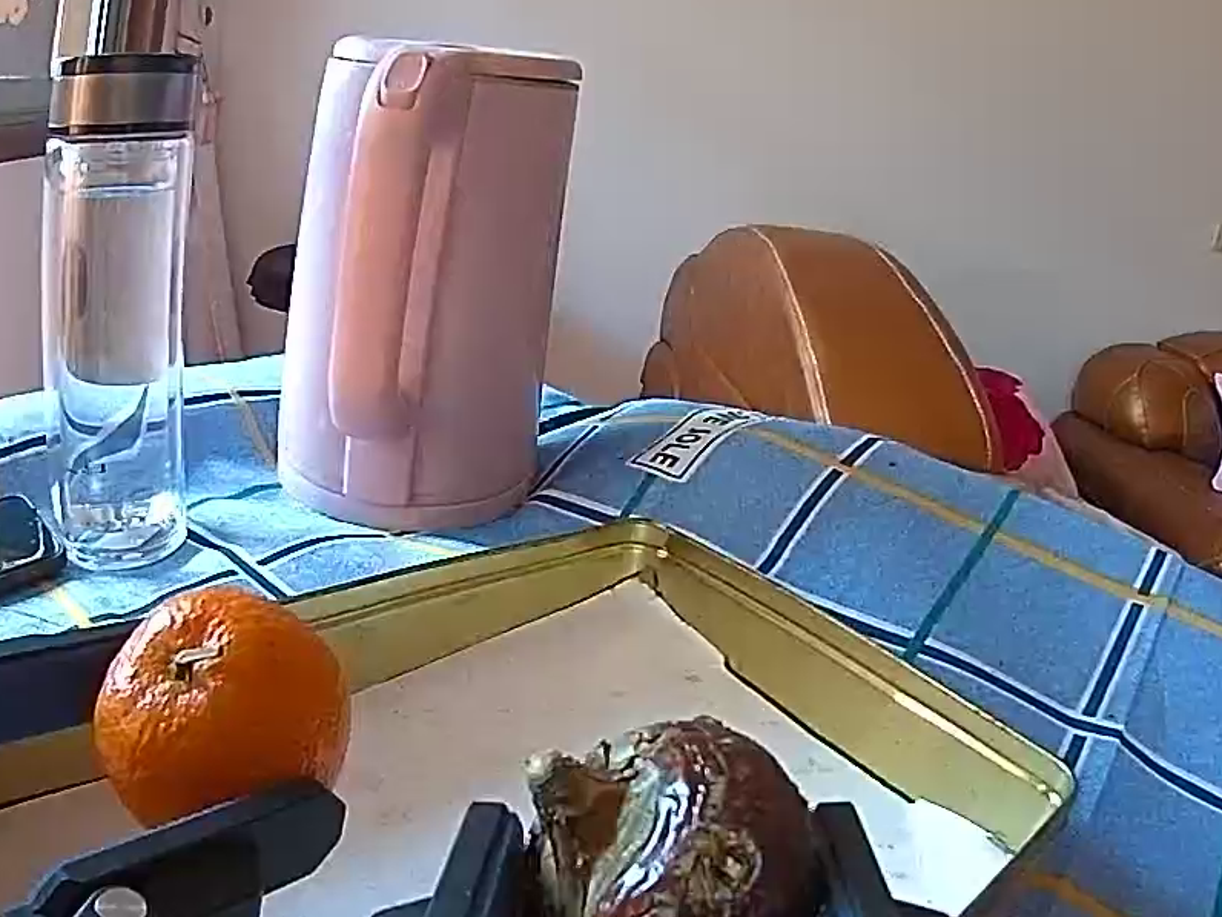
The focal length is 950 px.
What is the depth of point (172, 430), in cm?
36.4
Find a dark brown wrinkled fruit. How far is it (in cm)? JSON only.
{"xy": [671, 890], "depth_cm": 9.6}
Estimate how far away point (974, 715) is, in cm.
28.1
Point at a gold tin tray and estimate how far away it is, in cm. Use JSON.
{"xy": [858, 696], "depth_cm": 31.5}
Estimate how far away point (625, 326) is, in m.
2.475
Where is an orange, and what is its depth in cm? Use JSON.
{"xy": [220, 704], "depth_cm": 13.5}
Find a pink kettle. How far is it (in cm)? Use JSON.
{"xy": [432, 211], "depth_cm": 34.2}
